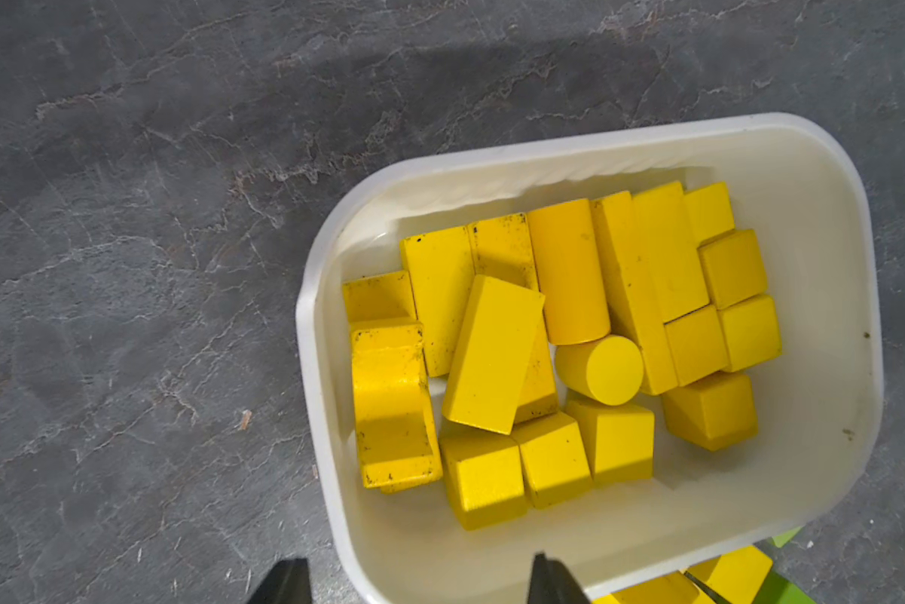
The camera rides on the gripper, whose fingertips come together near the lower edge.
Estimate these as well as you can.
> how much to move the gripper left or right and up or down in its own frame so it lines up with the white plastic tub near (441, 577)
Right by 1.1 cm, down by 9.4 cm
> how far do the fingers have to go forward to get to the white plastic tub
Approximately 7.2 cm
